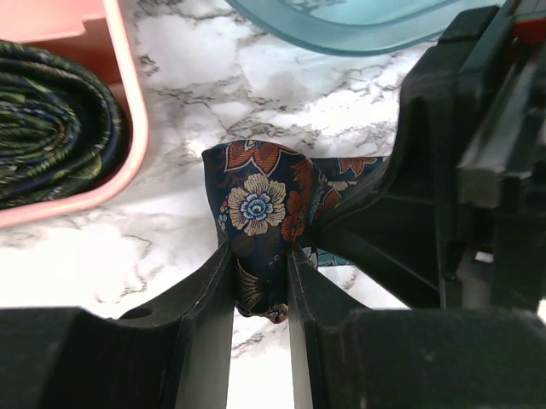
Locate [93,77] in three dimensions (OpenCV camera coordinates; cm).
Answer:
(-6.5, -4.7, 11.8)

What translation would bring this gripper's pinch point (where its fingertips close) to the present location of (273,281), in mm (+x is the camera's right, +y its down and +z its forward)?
(6, 8, -26)

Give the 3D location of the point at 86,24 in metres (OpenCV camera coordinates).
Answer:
(-0.068, -0.066, 0.119)

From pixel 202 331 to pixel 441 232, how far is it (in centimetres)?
6.9

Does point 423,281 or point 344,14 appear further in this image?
point 344,14

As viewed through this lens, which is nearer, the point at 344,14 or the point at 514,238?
the point at 514,238

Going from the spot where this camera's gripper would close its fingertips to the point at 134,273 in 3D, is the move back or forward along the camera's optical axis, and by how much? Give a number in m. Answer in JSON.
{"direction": "forward", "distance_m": 0.056}

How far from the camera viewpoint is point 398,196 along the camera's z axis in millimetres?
104

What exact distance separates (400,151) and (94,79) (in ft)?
0.35

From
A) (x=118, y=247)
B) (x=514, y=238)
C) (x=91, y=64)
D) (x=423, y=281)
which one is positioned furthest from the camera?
(x=118, y=247)

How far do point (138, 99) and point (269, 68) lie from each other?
109mm

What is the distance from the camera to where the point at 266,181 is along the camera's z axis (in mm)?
126

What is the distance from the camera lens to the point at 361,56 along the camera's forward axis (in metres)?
0.14

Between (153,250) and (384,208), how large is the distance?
0.14 metres

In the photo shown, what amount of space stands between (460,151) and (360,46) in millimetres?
79

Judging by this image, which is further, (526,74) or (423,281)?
(423,281)

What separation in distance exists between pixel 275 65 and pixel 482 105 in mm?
158

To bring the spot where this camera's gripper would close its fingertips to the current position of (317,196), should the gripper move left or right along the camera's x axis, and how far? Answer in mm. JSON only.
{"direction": "right", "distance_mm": 27}

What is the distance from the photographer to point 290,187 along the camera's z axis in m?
0.13

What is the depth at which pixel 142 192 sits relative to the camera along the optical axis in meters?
0.20

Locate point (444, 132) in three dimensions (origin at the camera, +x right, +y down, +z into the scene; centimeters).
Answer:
(3.8, -1.7, 7.3)

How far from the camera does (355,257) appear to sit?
6.25 inches

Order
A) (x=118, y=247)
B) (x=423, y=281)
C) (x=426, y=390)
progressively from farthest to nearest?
(x=118, y=247) → (x=423, y=281) → (x=426, y=390)

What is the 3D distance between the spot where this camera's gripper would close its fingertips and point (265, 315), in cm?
3.1

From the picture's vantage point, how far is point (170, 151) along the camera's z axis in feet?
0.66

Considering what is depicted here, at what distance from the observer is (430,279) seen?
11.8 centimetres

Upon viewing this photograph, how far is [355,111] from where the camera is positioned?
21.6 centimetres
